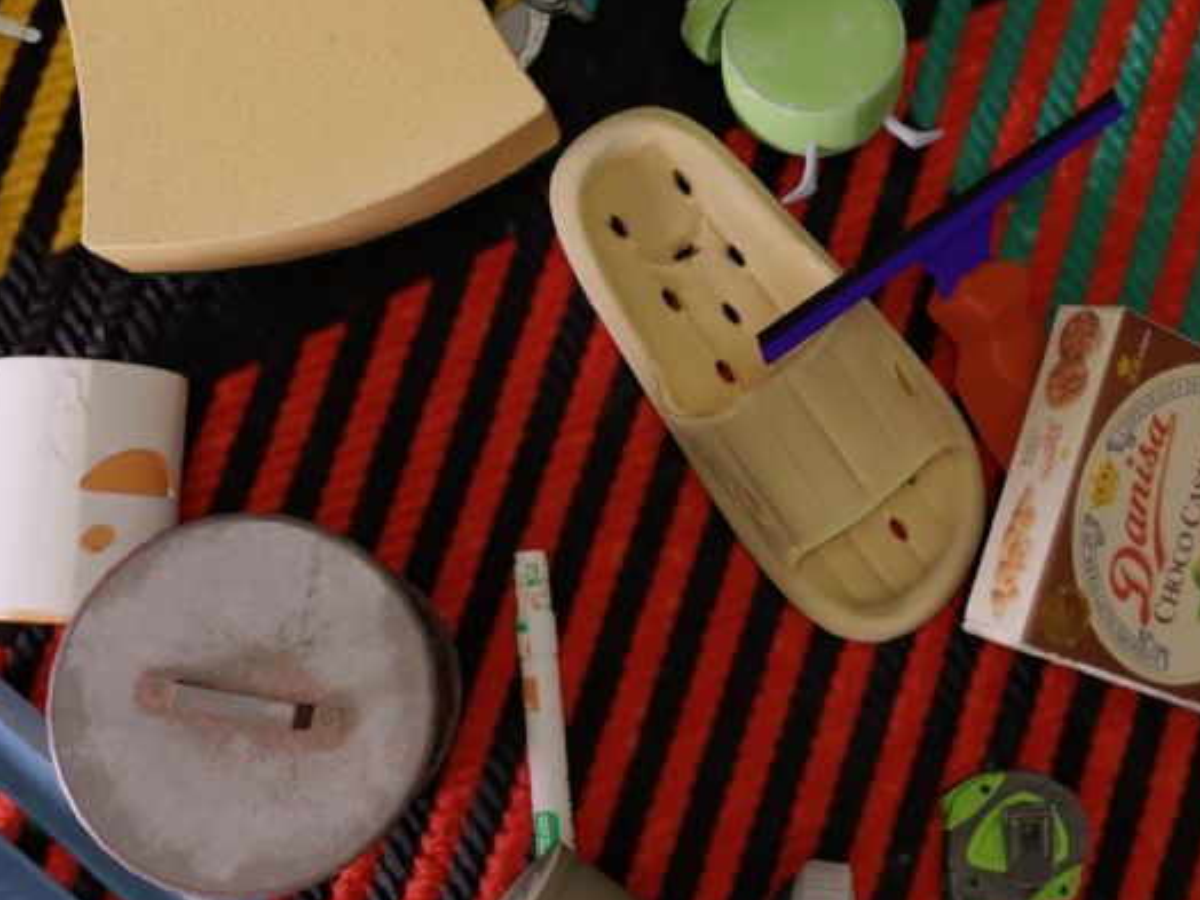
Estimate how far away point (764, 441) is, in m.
0.859
